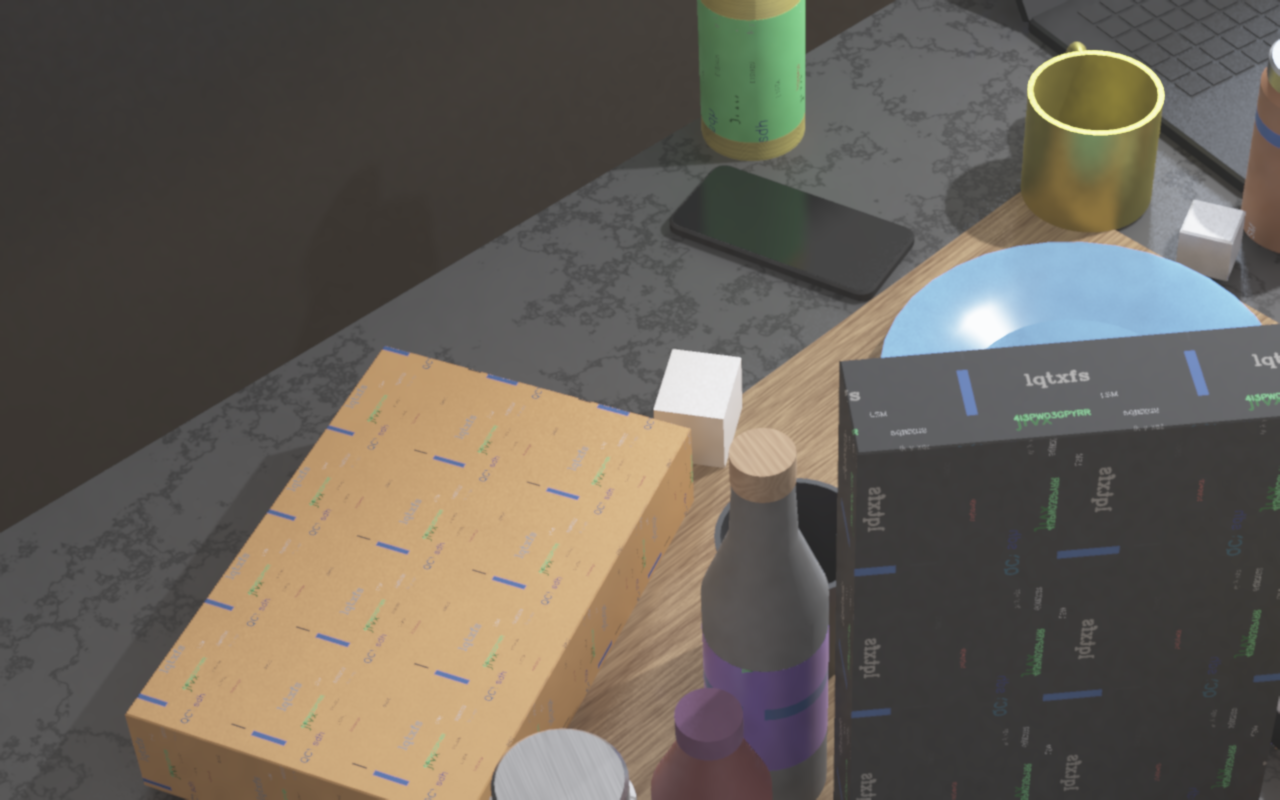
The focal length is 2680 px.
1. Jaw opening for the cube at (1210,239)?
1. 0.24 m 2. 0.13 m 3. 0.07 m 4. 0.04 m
4
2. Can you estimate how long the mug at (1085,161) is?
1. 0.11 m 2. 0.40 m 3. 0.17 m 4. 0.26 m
1
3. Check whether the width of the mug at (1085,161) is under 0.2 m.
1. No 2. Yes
2
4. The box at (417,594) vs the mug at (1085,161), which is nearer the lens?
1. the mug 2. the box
2
